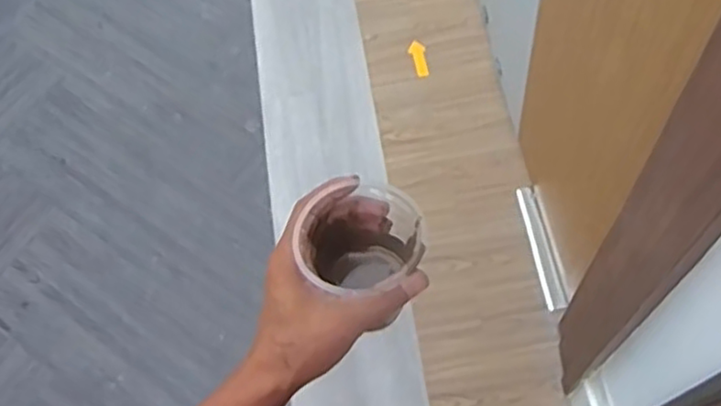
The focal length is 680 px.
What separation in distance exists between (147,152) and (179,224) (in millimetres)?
233

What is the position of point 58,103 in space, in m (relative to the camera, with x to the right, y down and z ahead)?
(-0.784, -0.261, 1.837)

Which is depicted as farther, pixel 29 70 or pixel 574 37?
pixel 29 70

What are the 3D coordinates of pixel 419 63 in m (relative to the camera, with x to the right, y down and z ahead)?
(0.158, -0.369, 1.798)

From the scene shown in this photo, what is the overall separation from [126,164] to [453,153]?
835mm

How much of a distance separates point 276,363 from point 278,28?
1.566 meters

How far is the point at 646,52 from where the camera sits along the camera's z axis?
0.854 meters

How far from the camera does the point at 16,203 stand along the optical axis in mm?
1739

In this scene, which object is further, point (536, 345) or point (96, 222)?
point (96, 222)

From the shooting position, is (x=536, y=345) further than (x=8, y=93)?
No

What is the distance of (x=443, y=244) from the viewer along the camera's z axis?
5.278 feet

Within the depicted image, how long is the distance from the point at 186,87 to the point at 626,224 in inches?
51.52

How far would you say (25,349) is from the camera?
1.576 m

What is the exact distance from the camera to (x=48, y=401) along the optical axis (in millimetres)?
1537

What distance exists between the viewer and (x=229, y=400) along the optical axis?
47.0cm

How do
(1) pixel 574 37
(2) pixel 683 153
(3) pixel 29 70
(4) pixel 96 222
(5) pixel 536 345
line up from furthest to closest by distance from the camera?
(3) pixel 29 70 > (4) pixel 96 222 > (5) pixel 536 345 > (1) pixel 574 37 > (2) pixel 683 153

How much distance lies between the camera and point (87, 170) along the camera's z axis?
176.9 cm

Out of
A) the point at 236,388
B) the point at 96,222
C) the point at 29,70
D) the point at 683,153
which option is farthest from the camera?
the point at 29,70

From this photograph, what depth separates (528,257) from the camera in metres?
1.554

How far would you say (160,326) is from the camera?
1.601 m

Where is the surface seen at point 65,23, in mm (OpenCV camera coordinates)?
(-800, -491, 1918)

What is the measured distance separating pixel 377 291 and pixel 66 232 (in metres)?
1.430

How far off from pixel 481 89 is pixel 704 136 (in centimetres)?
115.6
